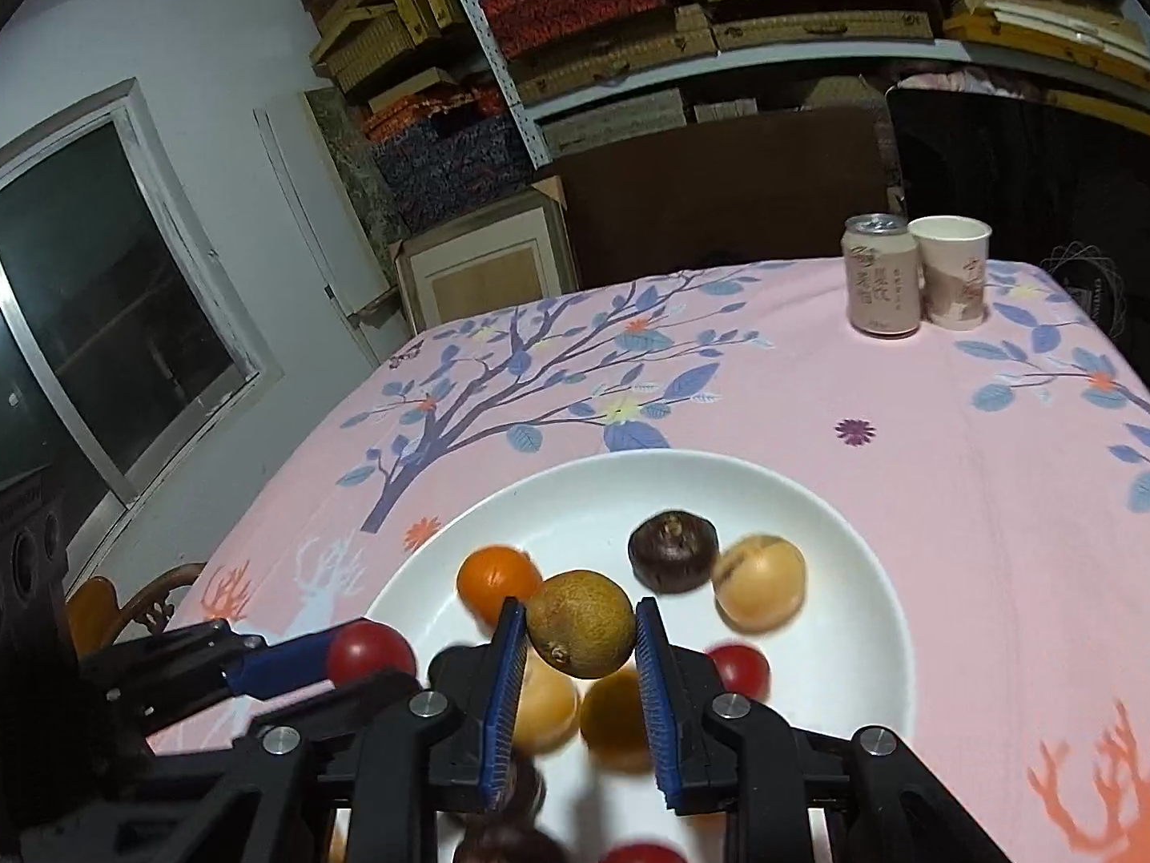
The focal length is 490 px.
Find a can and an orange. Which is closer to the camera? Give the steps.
Can: at (878, 247), depth ~ 28.6 cm
Orange: at (496, 572), depth ~ 22.1 cm
Depths: 22.1 < 28.6
Closer: orange
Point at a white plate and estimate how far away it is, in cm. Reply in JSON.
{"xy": [842, 659], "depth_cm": 16.9}
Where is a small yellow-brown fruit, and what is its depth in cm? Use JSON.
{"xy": [758, 576], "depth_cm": 18.7}
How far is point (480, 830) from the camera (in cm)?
14.3
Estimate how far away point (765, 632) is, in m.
0.20
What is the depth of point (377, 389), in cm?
58.9
